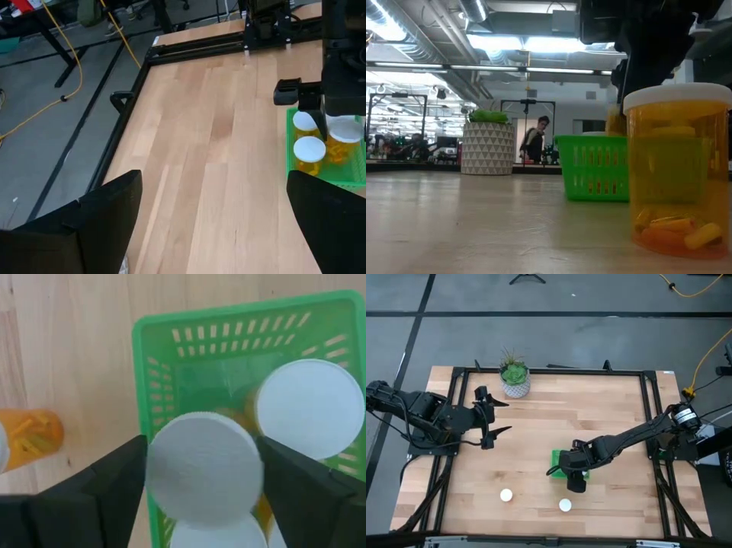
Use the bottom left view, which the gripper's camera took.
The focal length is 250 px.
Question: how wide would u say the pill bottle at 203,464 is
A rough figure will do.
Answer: The pill bottle at 203,464 is approximately 0.04 m in width.

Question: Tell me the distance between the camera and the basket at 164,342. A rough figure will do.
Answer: From where the picture was taken, the basket at 164,342 is about 0.14 m away.

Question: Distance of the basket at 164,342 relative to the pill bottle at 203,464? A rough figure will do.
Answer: The distance of the pill bottle at 203,464 from the basket at 164,342 is about 0.08 m.

